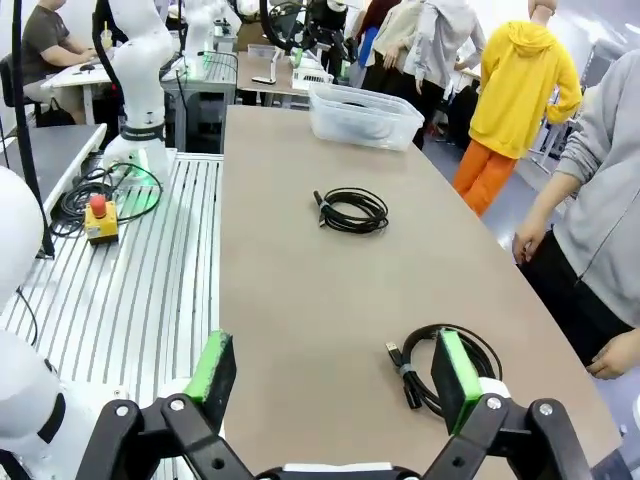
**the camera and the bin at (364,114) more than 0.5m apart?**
Yes.

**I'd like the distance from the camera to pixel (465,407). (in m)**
Looks like 0.095m.

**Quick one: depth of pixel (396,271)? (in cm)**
It's 60.8cm away.

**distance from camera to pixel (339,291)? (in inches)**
The camera is 21.5in from pixel (339,291).

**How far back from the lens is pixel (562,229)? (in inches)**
It's roughly 30.5in from the lens.

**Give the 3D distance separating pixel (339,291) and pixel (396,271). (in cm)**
Around 12.1cm, point to point.

